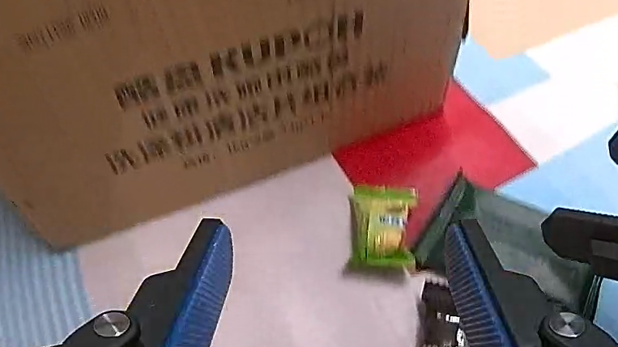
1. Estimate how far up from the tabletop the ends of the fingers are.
The fingertips are 9.1 cm off the tabletop.
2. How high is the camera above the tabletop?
The camera is 20.9 cm above the tabletop.
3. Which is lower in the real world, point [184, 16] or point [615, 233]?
Of point [184, 16] and point [615, 233], point [615, 233] is lower.
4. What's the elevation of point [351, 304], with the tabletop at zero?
Relative to the tabletop, the height of point [351, 304] is 0.0 cm.
